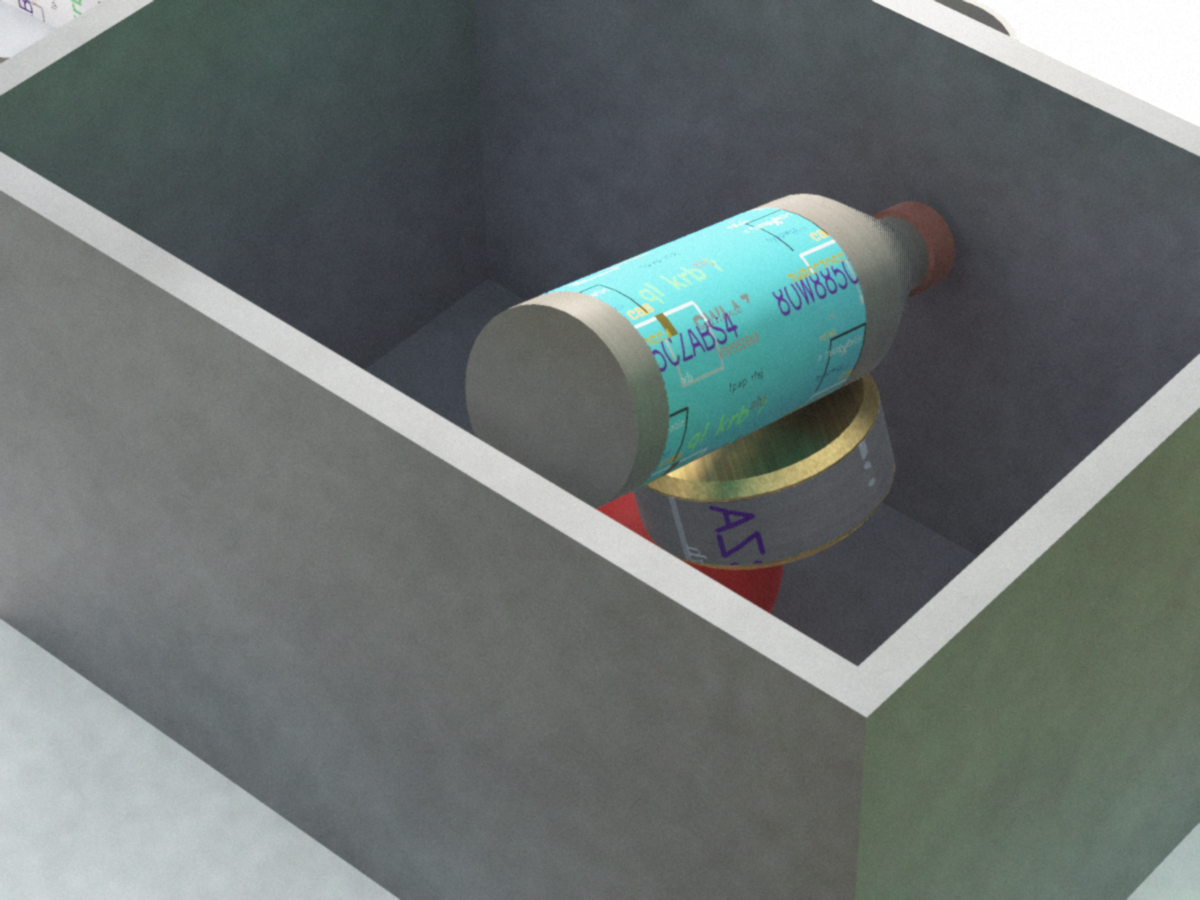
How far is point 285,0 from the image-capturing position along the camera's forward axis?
3.691 ft

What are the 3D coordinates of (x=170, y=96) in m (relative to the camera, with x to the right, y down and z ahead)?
(-0.143, -0.118, 1.101)

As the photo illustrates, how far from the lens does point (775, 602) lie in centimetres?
117.2

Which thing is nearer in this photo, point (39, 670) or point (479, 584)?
point (479, 584)

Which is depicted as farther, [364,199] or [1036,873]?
[364,199]

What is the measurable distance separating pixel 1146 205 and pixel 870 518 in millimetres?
210

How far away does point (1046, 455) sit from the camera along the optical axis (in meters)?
1.131

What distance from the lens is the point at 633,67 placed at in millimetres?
1169

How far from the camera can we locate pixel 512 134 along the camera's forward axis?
1.240 m

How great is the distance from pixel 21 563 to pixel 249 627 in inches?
5.02

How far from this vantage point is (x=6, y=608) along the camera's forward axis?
1.167m

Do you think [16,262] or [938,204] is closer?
[16,262]

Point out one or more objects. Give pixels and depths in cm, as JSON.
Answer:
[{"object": "bottle", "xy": [699, 340], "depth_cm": 95.7}]

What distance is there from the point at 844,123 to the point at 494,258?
224mm

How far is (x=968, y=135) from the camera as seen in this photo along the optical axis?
3.513 ft

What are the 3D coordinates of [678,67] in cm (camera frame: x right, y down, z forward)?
(2.7, -13.4, 115.2)

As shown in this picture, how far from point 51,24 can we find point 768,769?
26.44 inches

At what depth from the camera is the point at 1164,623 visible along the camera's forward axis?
0.984 m
